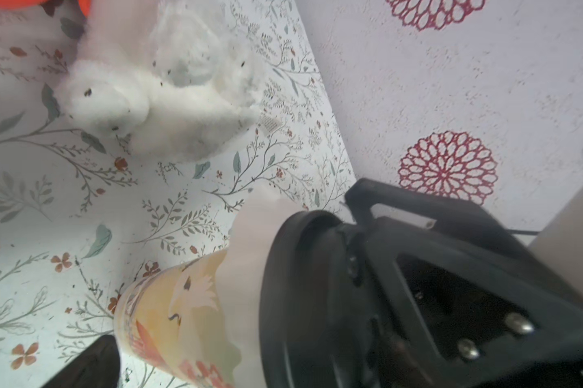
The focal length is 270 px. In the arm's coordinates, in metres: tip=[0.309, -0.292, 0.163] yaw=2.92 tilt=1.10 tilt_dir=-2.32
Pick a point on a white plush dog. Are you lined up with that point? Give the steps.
White plush dog: pixel (164, 79)
Spot straight below the gripper: (176, 340)
Gap right in the picture ≈ -0.024 m
Gap up in the picture ≈ 0.141 m
Picture right, in the arm's axes = (cos(yaw), sin(yaw)) = (cos(2.92), sin(2.92)) = (-0.976, 0.220)
Picture up, in the arm's axes = (-sin(yaw), cos(yaw)) = (-0.220, -0.976)
Move = gap right × picture right + gap up × picture up = -0.024 × (-0.976, 0.220) + 0.141 × (-0.220, -0.976) = (-0.008, -0.143) m
New position = tip + move = (0.309, -0.292) + (-0.008, -0.143) = (0.301, -0.435) m
Distance to move = √((-0.008)² + (-0.143)²) = 0.143 m
Lined up (within 0.02 m)? 0.143 ≥ 0.02, so no
